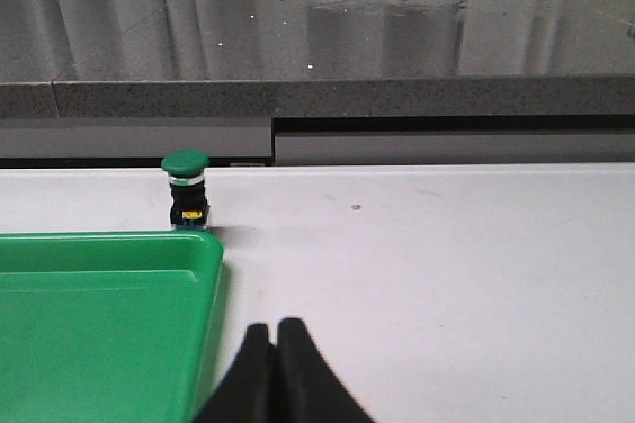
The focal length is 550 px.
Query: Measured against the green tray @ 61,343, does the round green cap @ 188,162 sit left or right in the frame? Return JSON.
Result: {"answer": "right"}
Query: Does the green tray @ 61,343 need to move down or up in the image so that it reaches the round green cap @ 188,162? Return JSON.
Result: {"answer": "up"}
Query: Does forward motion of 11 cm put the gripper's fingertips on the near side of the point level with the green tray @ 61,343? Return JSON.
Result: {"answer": true}
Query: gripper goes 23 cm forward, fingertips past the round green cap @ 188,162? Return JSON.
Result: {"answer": false}
